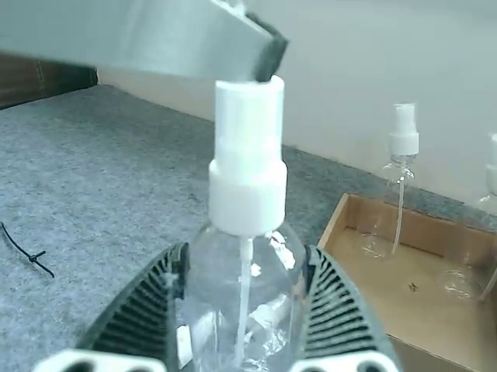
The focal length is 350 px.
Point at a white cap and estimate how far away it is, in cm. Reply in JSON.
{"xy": [247, 168], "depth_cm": 9.5}
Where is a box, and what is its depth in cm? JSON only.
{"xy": [439, 332], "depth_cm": 27.3}
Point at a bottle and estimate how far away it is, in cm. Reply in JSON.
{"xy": [378, 222], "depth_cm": 35.5}
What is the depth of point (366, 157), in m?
0.484
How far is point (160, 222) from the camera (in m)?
0.368
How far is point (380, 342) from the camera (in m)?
0.081
